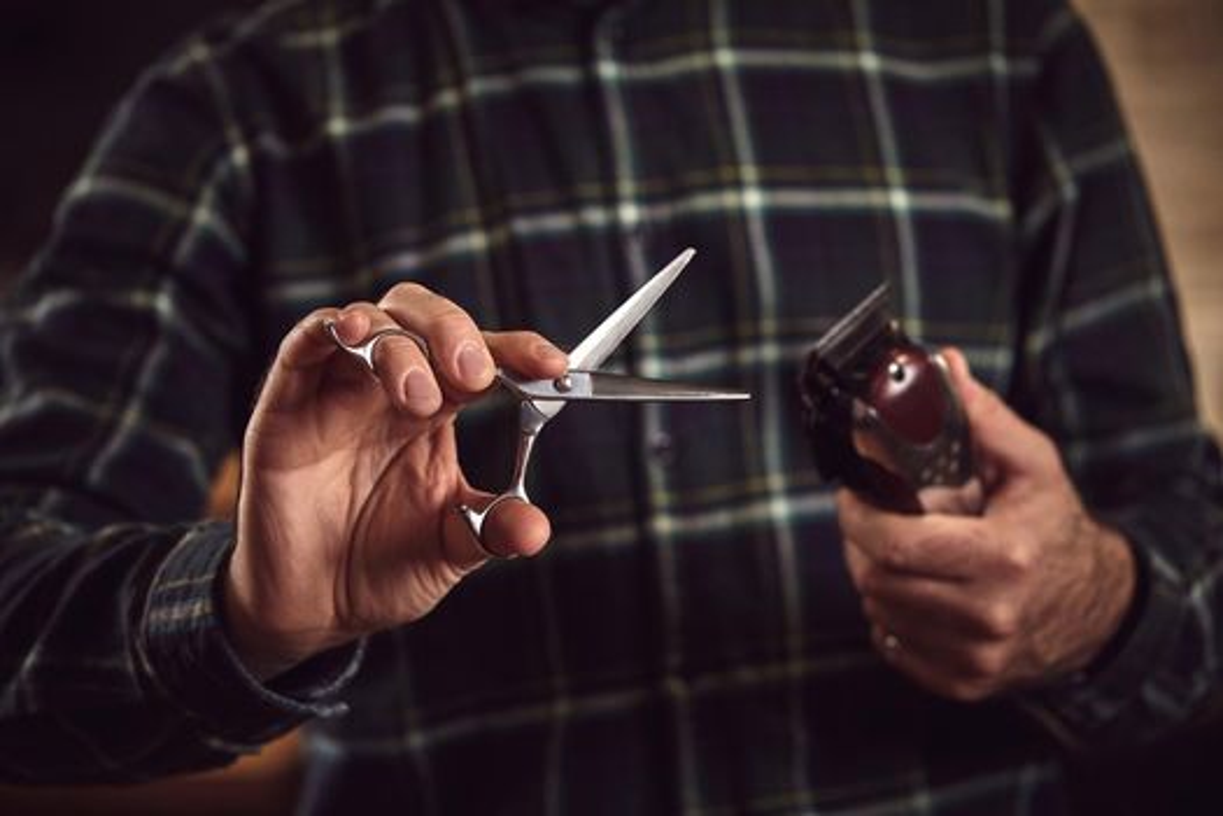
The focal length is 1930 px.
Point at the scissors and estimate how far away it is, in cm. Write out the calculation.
Pixel: (574, 381)
Endpoints: (369, 367), (751, 395)
Size in pixels = √((751 - 369)² + (395 - 367)²) = 383 px
Actual size ≈ 15.0 cm
Depth = focal length × actual size / size in pixels = 1930 × 15.0 / 383 = 75.6 cm
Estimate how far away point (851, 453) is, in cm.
87.4
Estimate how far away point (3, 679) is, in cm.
98.3
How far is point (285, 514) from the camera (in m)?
0.80
